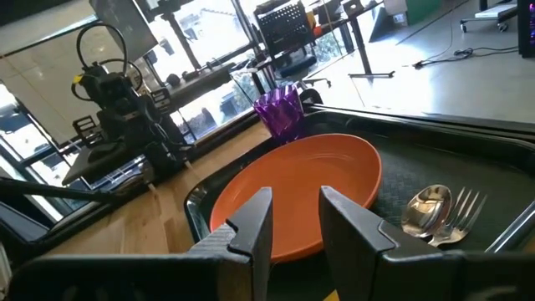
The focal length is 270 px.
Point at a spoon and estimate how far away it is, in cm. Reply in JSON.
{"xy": [426, 212], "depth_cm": 26.5}
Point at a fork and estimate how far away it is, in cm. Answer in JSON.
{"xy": [456, 227], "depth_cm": 25.7}
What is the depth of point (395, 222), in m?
0.294
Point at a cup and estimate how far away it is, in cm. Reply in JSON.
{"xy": [277, 105], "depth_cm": 49.9}
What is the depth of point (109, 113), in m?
0.520
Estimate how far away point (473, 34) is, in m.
2.940
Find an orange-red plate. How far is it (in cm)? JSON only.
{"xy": [333, 160], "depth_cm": 43.0}
